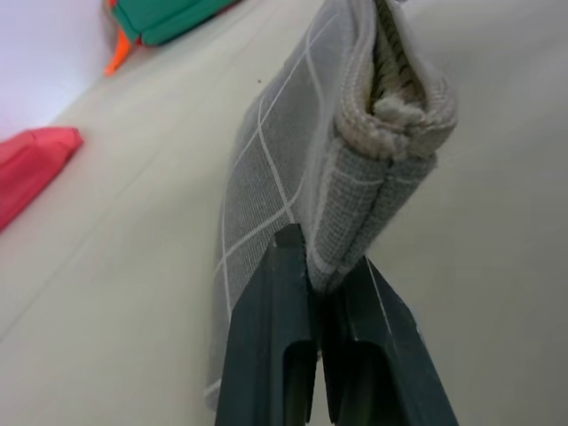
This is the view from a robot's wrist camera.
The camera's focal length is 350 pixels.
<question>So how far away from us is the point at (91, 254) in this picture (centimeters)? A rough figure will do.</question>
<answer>about 27 cm</answer>
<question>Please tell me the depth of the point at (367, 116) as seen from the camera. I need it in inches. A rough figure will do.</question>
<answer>about 2 in</answer>
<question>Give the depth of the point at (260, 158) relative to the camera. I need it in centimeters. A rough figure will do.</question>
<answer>about 15 cm</answer>
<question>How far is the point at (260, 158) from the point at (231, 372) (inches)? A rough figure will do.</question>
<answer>about 4 in</answer>
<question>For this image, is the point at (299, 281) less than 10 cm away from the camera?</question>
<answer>yep</answer>
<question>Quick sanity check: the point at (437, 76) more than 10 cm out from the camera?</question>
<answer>nope</answer>
